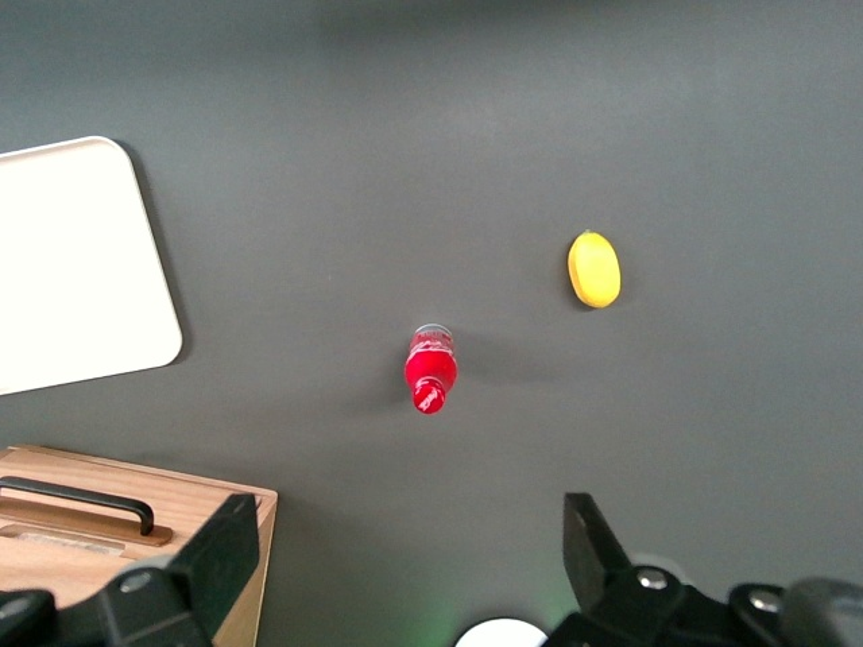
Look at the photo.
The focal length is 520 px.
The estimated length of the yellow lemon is 3.2 inches.
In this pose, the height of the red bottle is 7.6 inches.
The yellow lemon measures 2.1 inches across.
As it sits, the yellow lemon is 1.6 inches tall.
